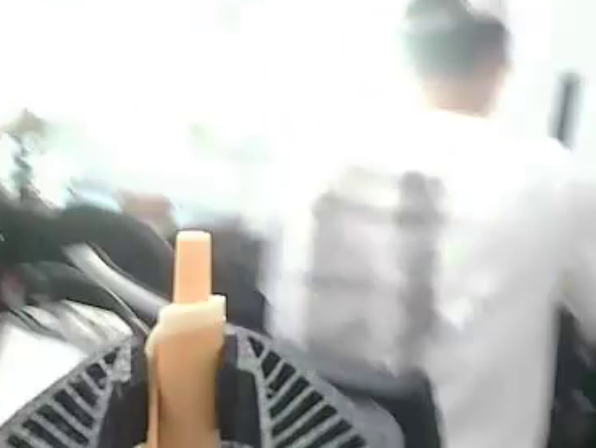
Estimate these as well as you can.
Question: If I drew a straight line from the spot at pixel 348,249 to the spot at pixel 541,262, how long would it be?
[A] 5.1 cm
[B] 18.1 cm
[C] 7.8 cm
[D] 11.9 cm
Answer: [B]

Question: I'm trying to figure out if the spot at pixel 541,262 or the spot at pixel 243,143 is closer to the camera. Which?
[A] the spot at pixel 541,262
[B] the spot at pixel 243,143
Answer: [A]

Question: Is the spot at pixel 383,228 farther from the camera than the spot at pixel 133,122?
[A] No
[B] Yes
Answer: [A]

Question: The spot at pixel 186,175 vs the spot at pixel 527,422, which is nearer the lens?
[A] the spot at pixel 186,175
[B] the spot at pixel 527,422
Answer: [B]

